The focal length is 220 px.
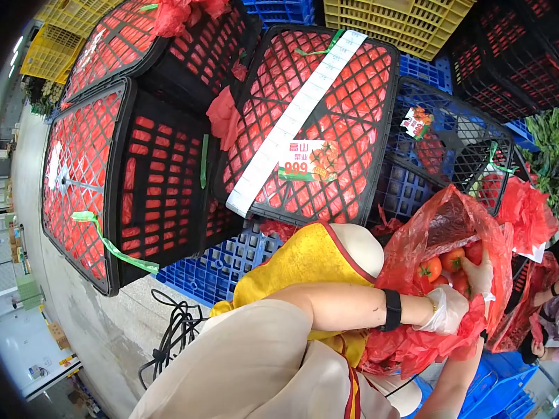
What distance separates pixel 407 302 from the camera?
9.13 inches

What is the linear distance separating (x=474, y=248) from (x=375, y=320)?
1.263 ft

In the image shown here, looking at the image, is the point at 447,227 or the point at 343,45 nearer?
the point at 343,45

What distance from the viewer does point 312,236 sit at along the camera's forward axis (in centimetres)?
32.5

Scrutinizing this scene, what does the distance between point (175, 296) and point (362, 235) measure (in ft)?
3.581

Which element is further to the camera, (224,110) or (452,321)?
(224,110)

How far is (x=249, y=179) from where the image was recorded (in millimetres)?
444

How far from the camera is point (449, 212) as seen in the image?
41.3 cm

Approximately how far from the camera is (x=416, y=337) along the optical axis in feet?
0.750

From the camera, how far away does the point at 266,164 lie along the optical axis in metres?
0.438

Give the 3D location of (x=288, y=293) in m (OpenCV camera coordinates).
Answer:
(0.011, 0.111, 0.267)

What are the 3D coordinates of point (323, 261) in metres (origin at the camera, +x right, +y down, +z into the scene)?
(0.063, 0.076, 0.302)

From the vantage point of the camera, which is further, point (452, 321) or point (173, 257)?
point (173, 257)

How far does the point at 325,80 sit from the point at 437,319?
0.494 meters

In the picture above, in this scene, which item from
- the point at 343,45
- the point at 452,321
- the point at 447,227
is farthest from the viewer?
the point at 447,227

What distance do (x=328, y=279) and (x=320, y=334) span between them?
168 mm

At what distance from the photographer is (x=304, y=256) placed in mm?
324

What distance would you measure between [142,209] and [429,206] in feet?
1.805

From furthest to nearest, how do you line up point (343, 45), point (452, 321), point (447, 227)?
point (447, 227)
point (343, 45)
point (452, 321)

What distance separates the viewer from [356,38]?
37.2 cm

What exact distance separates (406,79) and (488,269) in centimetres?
66.3

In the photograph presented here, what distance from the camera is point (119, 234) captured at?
0.254 m

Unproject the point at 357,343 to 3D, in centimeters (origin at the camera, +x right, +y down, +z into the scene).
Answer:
(17.1, 30.6, 39.4)
